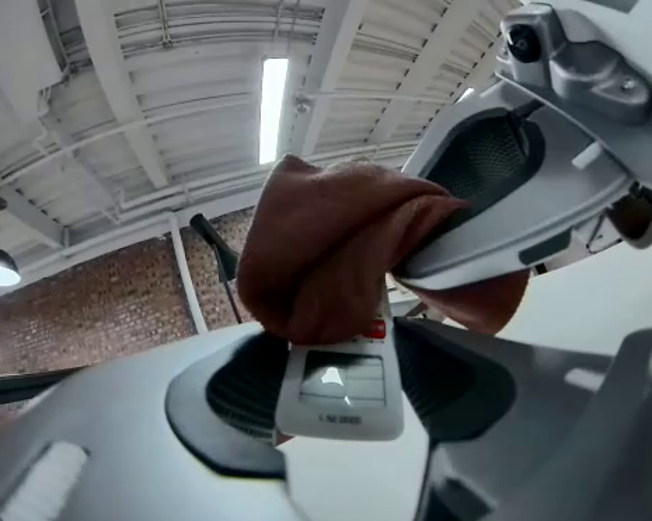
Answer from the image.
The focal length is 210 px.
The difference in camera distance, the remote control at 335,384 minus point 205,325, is -2.11 m.
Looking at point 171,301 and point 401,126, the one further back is point 401,126.
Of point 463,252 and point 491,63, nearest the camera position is point 463,252.
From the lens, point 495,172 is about 0.10 m away.
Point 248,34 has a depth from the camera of 1.09 m.
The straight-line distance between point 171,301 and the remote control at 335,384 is 2.87 m.
